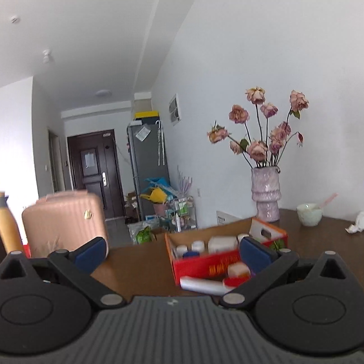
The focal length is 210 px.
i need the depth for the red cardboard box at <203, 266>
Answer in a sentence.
Seen from the camera, the red cardboard box at <203, 266> lies at a depth of 1.6 feet.
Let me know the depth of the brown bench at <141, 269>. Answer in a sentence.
Looking through the camera, the brown bench at <141, 269> is about 1.9 feet away.
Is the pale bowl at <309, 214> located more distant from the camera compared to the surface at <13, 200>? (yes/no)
no
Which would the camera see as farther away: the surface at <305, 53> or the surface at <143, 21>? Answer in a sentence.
Between the surface at <305, 53> and the surface at <143, 21>, the object deeper in the scene is the surface at <143, 21>.
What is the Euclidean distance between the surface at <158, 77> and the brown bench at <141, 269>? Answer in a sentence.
The vector from the surface at <158, 77> to the brown bench at <141, 269> has a length of 10.3 feet.
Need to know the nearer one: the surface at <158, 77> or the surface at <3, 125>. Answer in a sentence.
Of the surface at <3, 125> and the surface at <158, 77>, the one nearer the lens is the surface at <3, 125>.
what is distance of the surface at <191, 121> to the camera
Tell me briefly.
The depth of the surface at <191, 121> is 6.9 feet.
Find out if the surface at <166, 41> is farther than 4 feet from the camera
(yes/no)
yes
